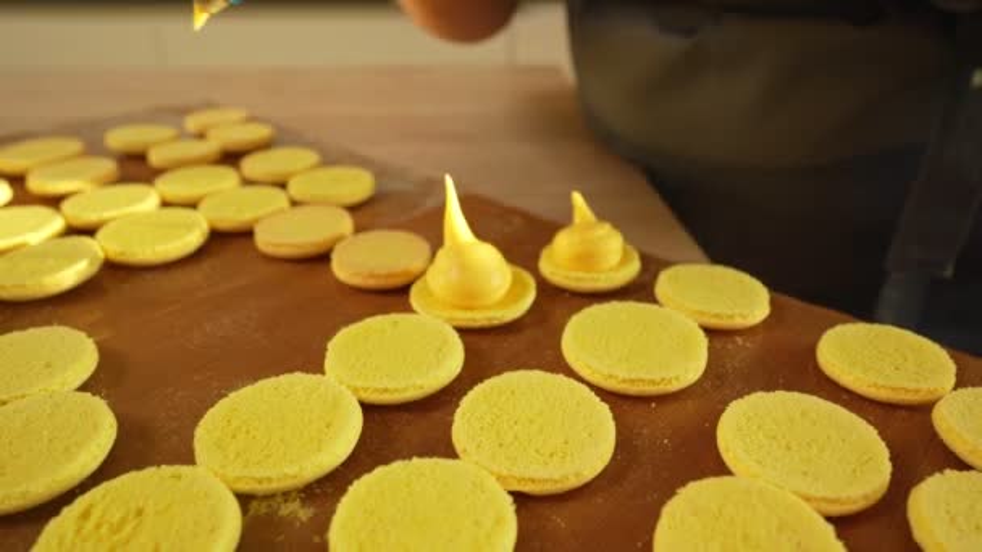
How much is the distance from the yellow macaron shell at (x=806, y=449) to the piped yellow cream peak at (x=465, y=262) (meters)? Around 0.116 metres.
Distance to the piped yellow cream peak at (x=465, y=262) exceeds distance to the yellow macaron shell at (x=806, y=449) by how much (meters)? It's 0.053 metres farther away.
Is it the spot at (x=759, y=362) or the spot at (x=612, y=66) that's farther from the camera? The spot at (x=612, y=66) is further.
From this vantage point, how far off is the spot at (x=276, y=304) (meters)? Around 0.339 metres.
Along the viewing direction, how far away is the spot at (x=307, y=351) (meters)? Close to 0.317 metres.
